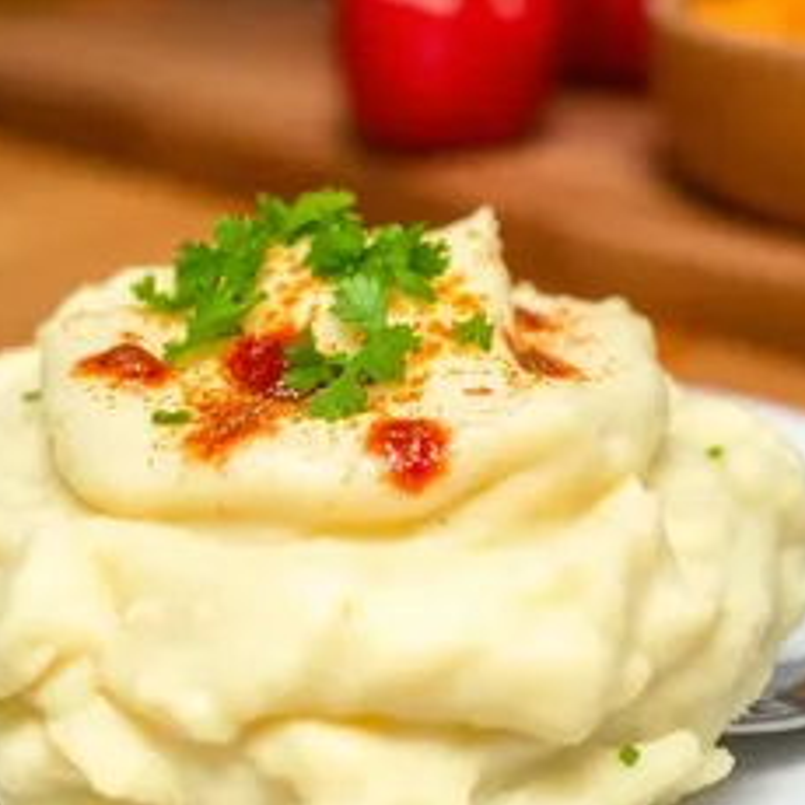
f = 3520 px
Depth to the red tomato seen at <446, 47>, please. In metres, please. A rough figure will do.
1.22
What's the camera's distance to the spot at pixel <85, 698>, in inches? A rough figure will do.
32
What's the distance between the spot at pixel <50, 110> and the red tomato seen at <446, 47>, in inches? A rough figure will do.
7
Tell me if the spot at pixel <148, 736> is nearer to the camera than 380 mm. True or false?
false
